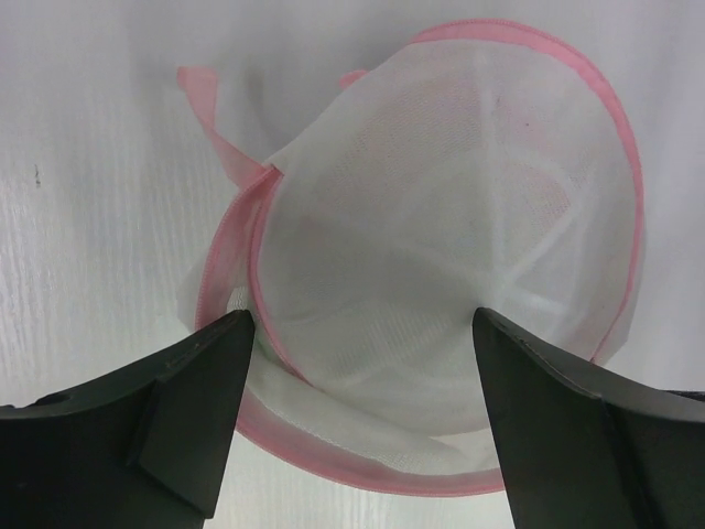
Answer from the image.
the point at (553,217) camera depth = 160 millimetres
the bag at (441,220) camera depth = 147 millimetres
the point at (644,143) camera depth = 252 millimetres
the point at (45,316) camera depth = 166 millimetres
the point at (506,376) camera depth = 115 millimetres
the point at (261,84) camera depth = 172 millimetres
